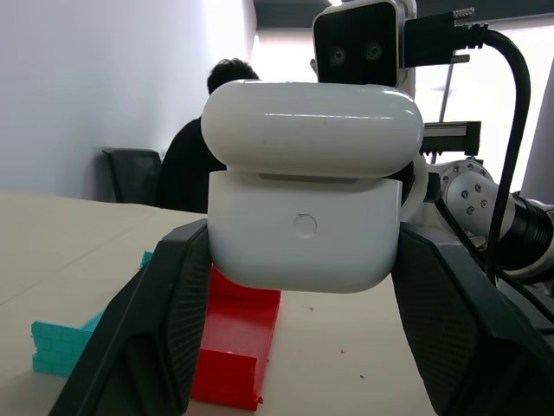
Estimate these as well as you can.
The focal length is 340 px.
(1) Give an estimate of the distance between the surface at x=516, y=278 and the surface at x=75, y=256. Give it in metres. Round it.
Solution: approx. 0.48 meters
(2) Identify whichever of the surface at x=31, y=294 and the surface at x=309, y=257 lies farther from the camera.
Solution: the surface at x=31, y=294
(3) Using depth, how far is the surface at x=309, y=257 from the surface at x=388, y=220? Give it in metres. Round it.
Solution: approx. 0.02 meters
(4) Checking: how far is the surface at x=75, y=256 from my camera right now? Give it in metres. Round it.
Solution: approx. 0.43 meters
